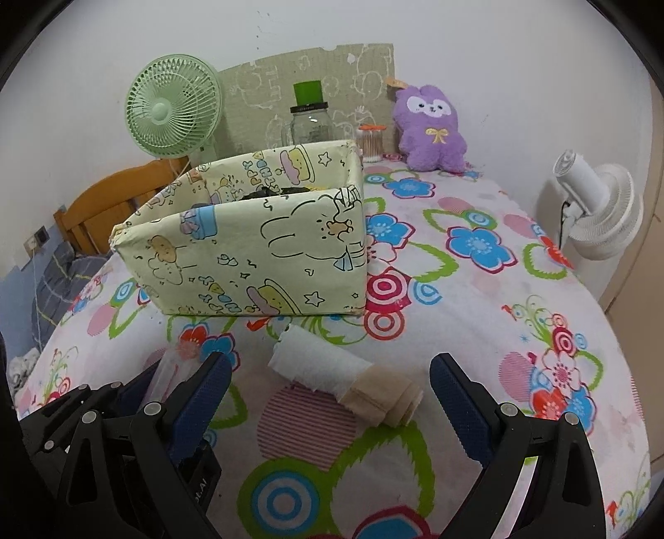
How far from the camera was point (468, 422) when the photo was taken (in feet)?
0.23

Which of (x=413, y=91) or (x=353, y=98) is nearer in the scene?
(x=413, y=91)

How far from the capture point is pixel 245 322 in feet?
0.64

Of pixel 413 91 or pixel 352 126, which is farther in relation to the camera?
pixel 352 126

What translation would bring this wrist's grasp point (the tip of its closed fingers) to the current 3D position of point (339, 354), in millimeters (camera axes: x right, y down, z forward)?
(4, 6, 21)

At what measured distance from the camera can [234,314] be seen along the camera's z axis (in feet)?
0.64

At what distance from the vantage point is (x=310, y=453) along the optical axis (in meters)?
0.12

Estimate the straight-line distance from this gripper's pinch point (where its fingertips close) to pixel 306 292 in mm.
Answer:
53

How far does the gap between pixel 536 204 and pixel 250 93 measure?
839 mm

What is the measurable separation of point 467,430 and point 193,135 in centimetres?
52.4

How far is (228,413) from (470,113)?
699mm

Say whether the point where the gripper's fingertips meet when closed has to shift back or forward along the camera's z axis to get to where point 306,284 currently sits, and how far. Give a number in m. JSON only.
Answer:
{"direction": "forward", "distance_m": 0.035}

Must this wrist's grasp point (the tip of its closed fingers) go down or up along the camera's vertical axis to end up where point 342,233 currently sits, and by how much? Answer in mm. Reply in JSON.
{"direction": "up", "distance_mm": 64}

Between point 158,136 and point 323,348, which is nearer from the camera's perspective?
point 323,348

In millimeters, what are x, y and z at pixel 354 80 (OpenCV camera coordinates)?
(54, -453, 433)

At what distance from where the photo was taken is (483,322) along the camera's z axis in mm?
166

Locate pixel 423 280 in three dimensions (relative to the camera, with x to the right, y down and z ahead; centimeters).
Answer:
(7.9, -0.3, 20.7)

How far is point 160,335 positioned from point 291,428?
15.3 cm

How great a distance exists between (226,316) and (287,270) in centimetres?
8.3

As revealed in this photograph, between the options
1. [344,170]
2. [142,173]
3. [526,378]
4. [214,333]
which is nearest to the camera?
[526,378]

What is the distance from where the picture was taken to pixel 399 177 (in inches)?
15.90

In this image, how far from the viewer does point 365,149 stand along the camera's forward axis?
0.47 meters

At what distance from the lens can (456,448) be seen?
0.11 metres

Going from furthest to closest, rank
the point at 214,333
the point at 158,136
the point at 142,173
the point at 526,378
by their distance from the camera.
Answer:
1. the point at 142,173
2. the point at 158,136
3. the point at 214,333
4. the point at 526,378

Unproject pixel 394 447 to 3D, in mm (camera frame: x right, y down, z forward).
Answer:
(35, 88, 114)

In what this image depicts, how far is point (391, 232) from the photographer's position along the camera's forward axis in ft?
0.88

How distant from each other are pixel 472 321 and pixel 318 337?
0.11 meters
